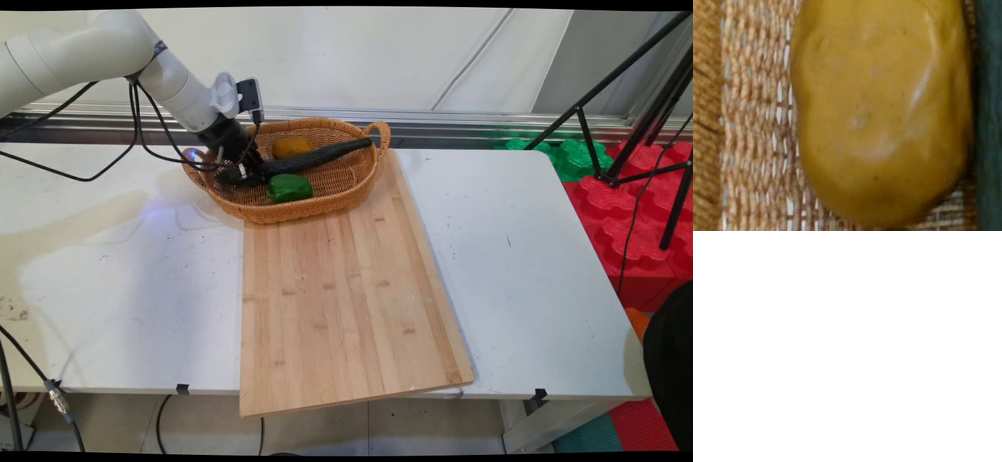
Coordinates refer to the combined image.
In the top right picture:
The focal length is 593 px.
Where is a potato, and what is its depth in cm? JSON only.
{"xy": [880, 94], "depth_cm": 17.0}
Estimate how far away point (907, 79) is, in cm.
16.8
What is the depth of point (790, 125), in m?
0.216
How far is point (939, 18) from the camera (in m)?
0.170
